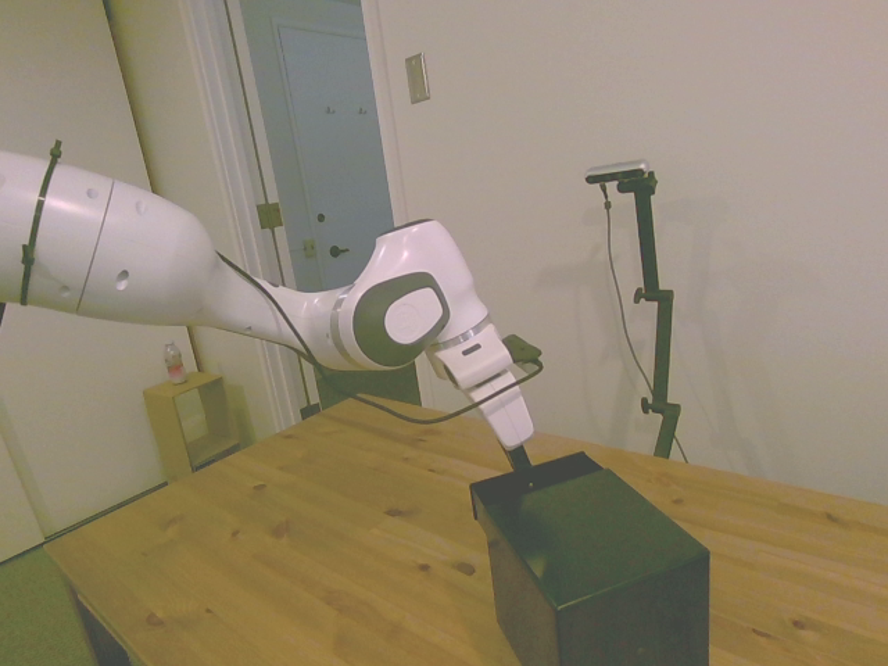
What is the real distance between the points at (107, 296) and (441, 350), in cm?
32.2
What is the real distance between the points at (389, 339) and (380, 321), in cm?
1.9
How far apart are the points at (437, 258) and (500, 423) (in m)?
0.185
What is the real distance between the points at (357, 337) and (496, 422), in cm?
16.7
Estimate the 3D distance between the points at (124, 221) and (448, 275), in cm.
30.3
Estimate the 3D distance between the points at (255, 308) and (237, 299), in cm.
2.2
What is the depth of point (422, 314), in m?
0.542
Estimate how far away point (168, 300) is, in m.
0.421
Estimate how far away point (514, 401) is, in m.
0.562
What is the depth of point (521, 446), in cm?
66.2
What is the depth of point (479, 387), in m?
0.569
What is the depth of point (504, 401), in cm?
56.1
